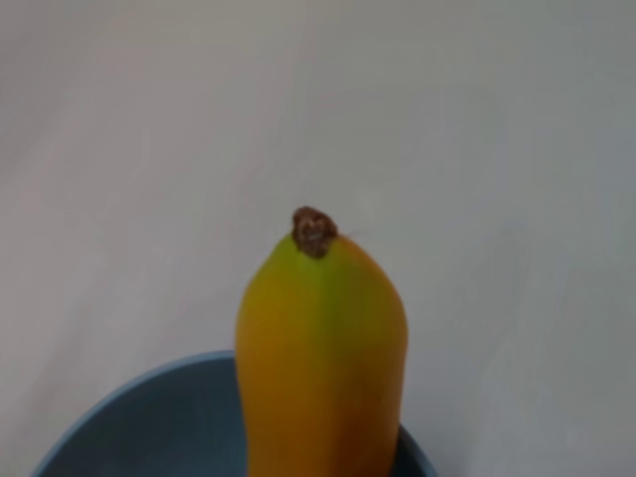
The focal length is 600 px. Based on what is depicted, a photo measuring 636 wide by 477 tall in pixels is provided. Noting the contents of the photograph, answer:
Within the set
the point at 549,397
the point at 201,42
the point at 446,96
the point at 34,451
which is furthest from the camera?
the point at 201,42

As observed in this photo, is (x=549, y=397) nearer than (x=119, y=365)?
Yes

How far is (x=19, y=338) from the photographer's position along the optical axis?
13.11 inches

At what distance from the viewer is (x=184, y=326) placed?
0.310 m

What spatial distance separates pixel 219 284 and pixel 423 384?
12.0cm

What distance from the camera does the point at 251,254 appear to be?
321 millimetres

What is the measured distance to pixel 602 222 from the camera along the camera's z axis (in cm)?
27.9

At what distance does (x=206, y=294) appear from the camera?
0.316 metres

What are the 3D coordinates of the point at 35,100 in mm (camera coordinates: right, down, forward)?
(-211, -102, 444)

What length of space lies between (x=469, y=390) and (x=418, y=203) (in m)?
0.100

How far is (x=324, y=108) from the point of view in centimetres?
36.4

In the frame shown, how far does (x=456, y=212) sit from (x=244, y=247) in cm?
11.3

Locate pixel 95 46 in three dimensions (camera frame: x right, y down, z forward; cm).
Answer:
(-17.3, -14.7, 46.0)

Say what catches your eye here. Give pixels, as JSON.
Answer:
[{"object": "banana", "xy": [323, 348]}]

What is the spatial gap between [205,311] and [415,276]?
11.0 cm

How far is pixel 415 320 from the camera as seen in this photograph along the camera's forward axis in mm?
277

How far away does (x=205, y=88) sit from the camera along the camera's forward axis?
1.320 feet

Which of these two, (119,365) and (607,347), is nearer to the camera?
(607,347)
